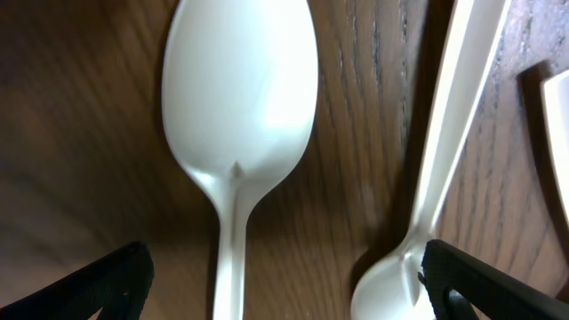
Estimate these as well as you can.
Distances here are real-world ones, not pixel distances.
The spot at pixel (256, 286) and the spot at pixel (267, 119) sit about 71 mm from each other.
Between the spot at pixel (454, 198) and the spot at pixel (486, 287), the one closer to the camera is the spot at pixel (486, 287).
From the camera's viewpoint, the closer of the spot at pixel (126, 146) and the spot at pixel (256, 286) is the spot at pixel (126, 146).
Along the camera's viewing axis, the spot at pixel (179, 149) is 78 mm out.
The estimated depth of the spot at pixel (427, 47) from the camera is 70 mm.
